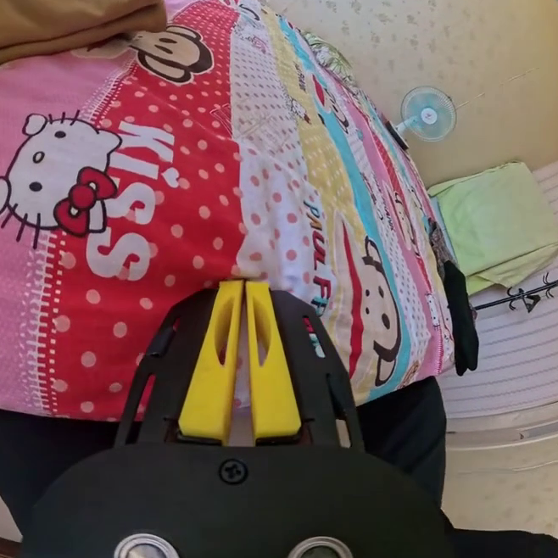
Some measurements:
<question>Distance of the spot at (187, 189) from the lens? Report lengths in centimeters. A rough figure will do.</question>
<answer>~13 cm</answer>
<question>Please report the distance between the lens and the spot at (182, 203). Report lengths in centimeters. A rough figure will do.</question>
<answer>~13 cm</answer>
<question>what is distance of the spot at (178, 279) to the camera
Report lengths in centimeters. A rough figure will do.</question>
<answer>~12 cm</answer>
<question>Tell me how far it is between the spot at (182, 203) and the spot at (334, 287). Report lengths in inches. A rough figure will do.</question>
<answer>~6 in</answer>
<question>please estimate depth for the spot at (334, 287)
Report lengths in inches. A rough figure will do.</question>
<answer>~8 in</answer>
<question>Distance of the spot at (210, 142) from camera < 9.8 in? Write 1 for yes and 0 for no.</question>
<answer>1</answer>
